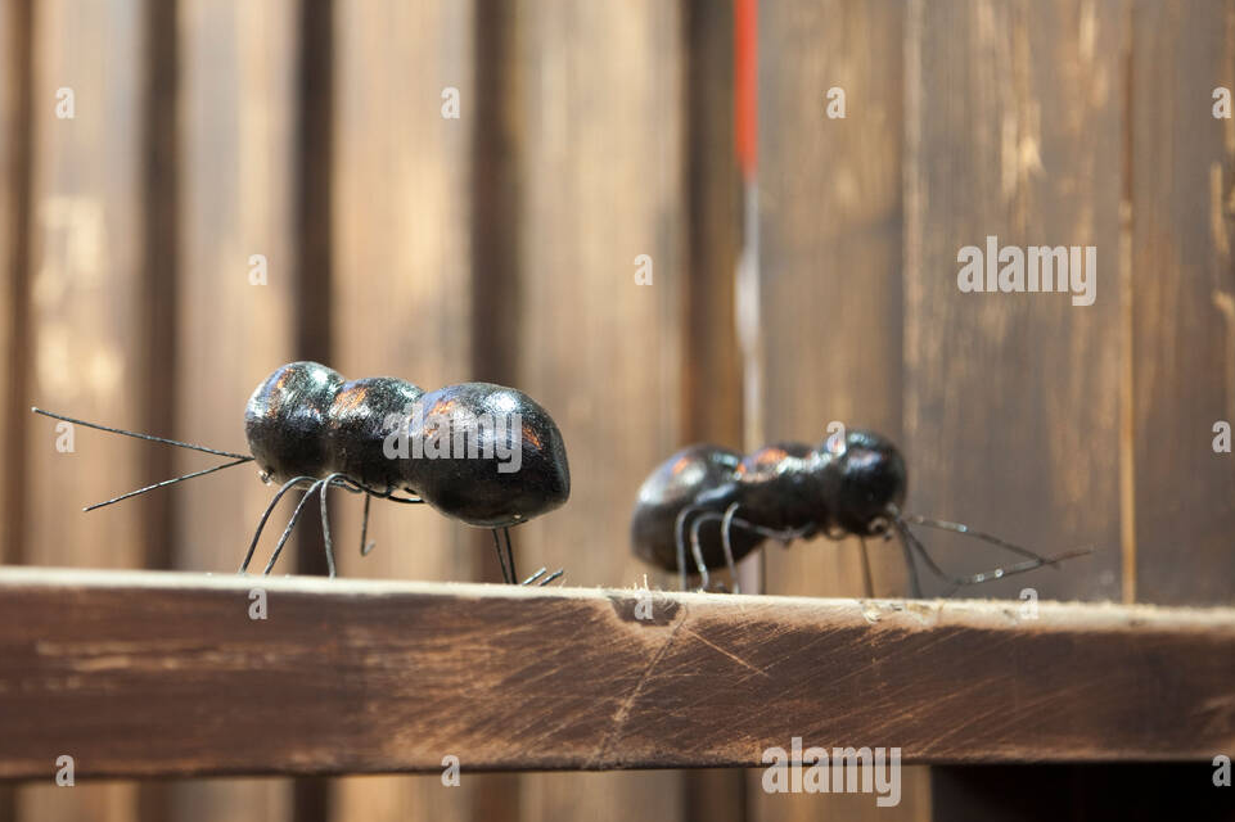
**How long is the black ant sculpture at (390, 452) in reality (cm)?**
16.4 cm

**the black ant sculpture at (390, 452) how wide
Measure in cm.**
5.4 cm

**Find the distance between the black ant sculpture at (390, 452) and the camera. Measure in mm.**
653 mm

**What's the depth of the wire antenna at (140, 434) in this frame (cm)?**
68.4 cm

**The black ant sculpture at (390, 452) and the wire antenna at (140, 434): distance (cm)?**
8.8 cm

